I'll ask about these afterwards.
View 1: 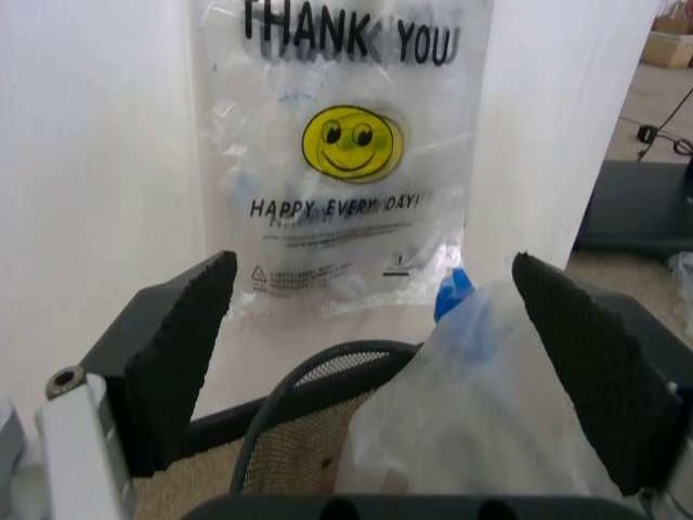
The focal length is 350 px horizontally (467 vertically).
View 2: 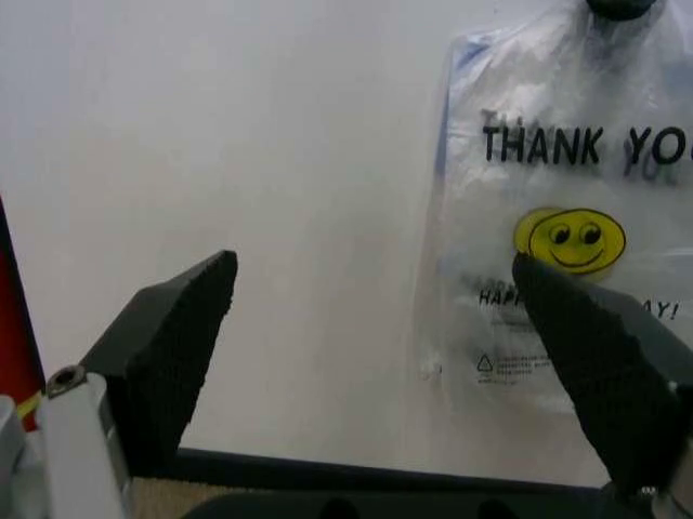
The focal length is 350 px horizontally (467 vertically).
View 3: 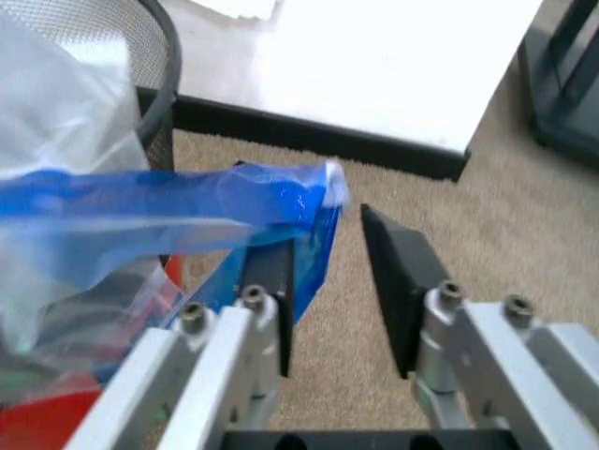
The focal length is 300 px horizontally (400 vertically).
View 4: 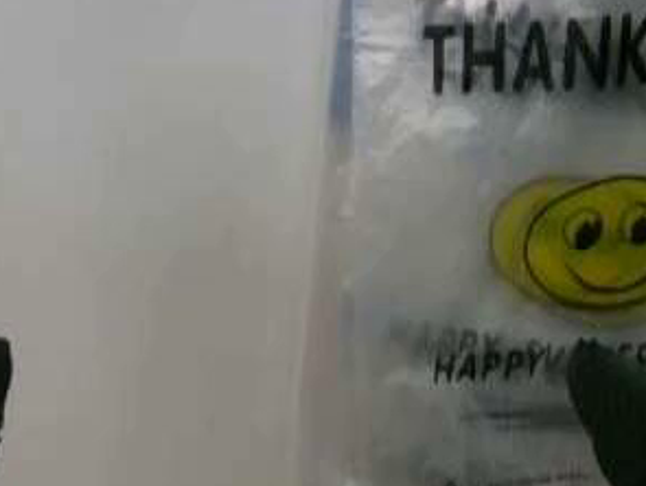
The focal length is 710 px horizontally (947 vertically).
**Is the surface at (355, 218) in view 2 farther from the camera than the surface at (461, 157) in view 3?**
no

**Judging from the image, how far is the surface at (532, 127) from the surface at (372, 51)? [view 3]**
approx. 44.5 cm

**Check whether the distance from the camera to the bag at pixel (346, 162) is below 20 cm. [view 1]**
no

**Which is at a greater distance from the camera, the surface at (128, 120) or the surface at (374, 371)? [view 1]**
the surface at (374, 371)

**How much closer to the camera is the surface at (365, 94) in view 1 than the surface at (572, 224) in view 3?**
18.9 cm

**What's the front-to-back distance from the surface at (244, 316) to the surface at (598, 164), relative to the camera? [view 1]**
approx. 21.3 cm

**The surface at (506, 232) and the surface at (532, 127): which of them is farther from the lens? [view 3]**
the surface at (532, 127)

